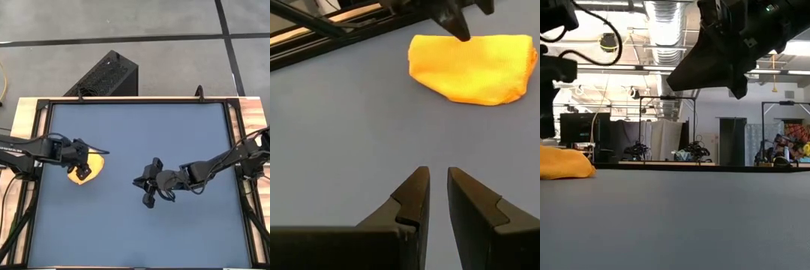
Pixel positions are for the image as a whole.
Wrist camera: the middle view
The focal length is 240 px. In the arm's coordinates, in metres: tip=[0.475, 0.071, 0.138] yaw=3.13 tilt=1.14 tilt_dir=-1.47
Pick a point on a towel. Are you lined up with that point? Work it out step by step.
Towel: at (474, 68)
Spot straight below the gripper: (463, 266)
Gap right in the picture ≈ 0.049 m
Gap up in the picture ≈ 0.221 m
Picture right, in the arm's axes = (cos(yaw), sin(yaw)) = (cos(3.13), sin(3.13)) = (-1.000, 0.012)
Picture up, in the arm's axes = (-sin(yaw), cos(yaw)) = (-0.012, -1.000)
Move = gap right · picture right + gap up · picture up = 0.049 · (-1.000, 0.012) + 0.221 · (-0.012, -1.000) = (-0.052, -0.220) m
New position = tip + move = (0.475, 0.071) + (-0.052, -0.220) = (0.423, -0.149) m
Length of the move = √((-0.052)² + (-0.220)²) = 0.226 m
Lined up (within 0.02 m)? 0.226 ≥ 0.02, so no
